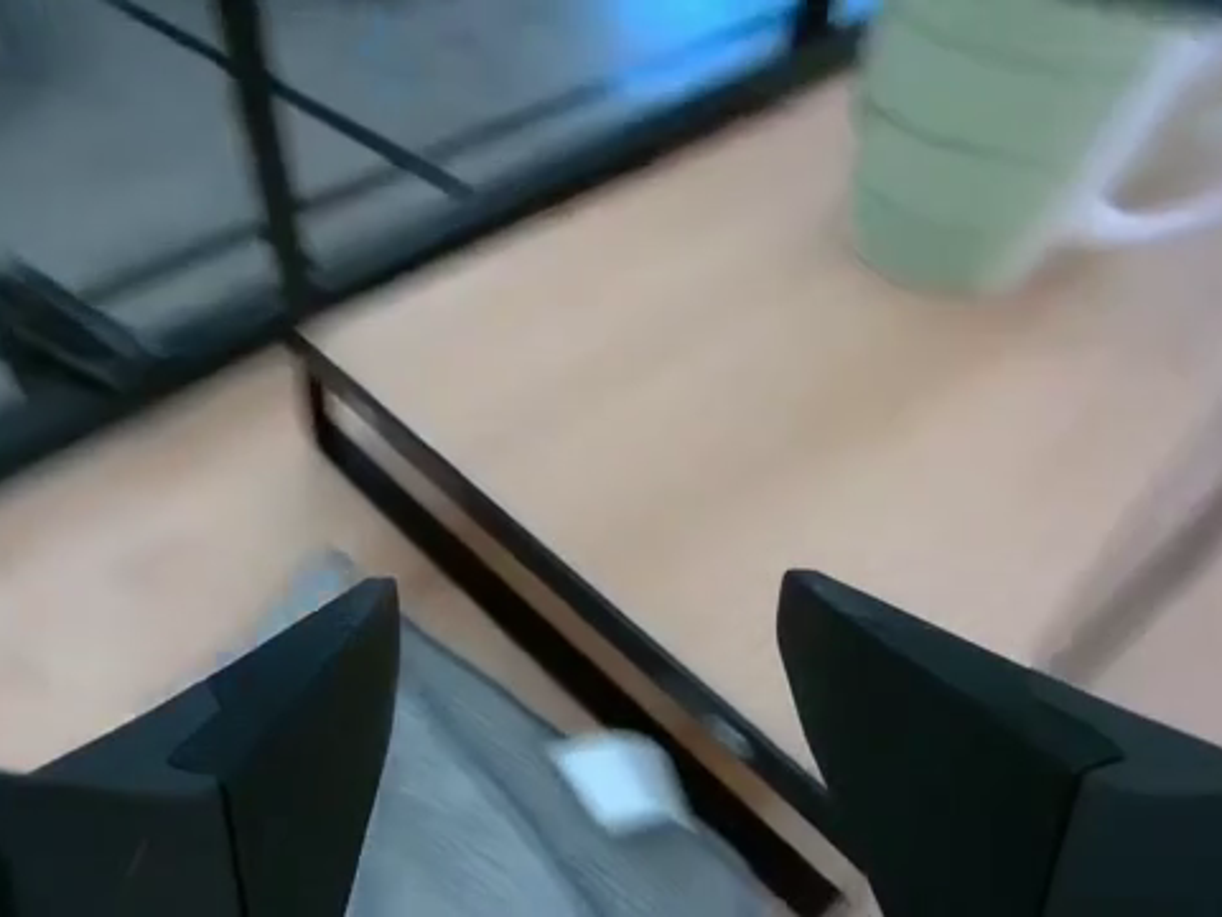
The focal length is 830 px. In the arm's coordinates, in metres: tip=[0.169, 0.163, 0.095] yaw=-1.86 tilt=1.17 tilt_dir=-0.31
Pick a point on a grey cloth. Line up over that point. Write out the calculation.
Grey cloth: at (487, 844)
Where the gripper would land: (542, 867)
Error right in the picture ≈ -0.012 m
Error up in the picture ≈ 0.004 m
Picture right, in the arm's axes = (cos(yaw), sin(yaw)) = (cos(-1.86), sin(-1.86)) = (-0.285, -0.958)
Picture up, in the arm's axes = (-sin(yaw), cos(yaw)) = (0.958, -0.285)
Move = error right · picture right + error up · picture up = -0.012 · (-0.285, -0.958) + 0.004 · (0.958, -0.285) = (0.007, 0.010) m
New position = tip + move = (0.169, 0.163) + (0.007, 0.010) = (0.176, 0.173) m
Distance to move = √(0.007² + 0.010²) = 0.012 m
Lined up already (within 0.02 m)? 0.012 < 0.02, so yes
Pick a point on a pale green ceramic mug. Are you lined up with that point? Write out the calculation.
Pale green ceramic mug: at (1019, 92)
Where the gripper would land: (542, 867)
Error right in the picture ≈ 0.121 m
Error up in the picture ≈ 0.154 m
Picture right, in the arm's axes = (cos(yaw), sin(yaw)) = (cos(-1.86), sin(-1.86)) = (-0.285, -0.958)
Picture up, in the arm's axes = (-sin(yaw), cos(yaw)) = (0.958, -0.285)
Move = error right · picture right + error up · picture up = 0.121 · (-0.285, -0.958) + 0.154 · (0.958, -0.285) = (0.113, -0.160) m
New position = tip + move = (0.169, 0.163) + (0.113, -0.160) = (0.282, 0.003) m
Distance to move = √(0.113² + (-0.160)²) = 0.196 m
Lined up (within 0.02 m)? 0.196 ≥ 0.02, so no
